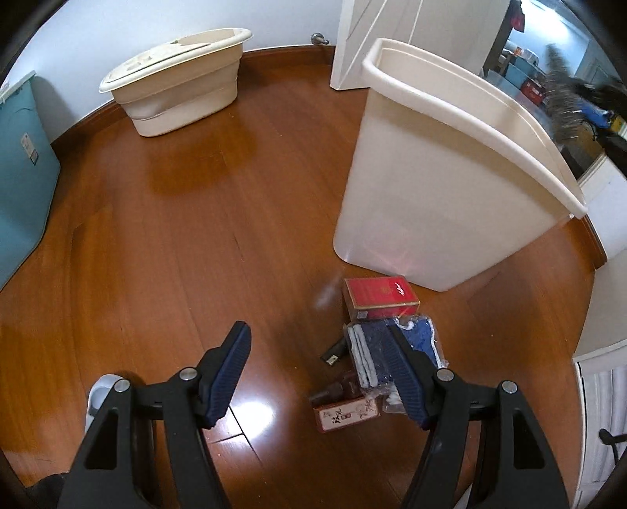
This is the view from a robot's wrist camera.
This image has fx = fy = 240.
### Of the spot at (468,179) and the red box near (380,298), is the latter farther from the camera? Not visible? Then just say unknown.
Yes.

